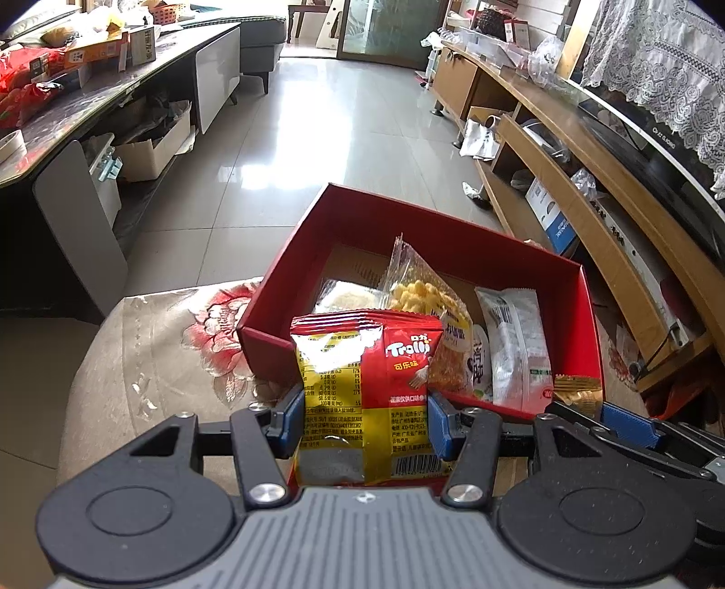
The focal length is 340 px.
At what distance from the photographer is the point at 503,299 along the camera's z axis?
0.296 metres

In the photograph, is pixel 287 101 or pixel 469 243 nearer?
pixel 469 243

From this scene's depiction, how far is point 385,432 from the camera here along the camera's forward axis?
5.14 inches

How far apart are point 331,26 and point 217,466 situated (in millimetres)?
2990

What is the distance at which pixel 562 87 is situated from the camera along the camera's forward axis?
738 millimetres

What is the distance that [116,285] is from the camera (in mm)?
432

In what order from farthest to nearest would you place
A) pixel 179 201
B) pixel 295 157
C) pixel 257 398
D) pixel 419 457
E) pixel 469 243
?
pixel 295 157 → pixel 179 201 → pixel 469 243 → pixel 257 398 → pixel 419 457

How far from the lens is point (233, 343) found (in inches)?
10.57

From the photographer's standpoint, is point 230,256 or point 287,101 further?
point 287,101

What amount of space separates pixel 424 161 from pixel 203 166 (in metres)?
0.719

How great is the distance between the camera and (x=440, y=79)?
120.0cm

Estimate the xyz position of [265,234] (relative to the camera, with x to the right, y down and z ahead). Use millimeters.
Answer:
(-228, -184, 730)

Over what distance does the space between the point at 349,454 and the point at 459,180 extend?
106.1cm

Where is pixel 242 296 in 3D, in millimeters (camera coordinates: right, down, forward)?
(-114, -17, 296)

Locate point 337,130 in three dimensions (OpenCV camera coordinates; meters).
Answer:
(-0.105, -0.676, 1.105)

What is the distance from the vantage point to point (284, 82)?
1427 millimetres

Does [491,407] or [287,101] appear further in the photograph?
[287,101]

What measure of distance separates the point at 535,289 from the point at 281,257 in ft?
0.855

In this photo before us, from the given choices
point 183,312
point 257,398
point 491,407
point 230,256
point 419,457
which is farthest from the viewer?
point 230,256

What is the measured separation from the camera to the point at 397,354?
0.140 metres

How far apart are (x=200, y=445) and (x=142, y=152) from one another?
2.379 ft

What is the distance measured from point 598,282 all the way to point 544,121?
373 mm

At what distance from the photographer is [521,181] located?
30.85 inches
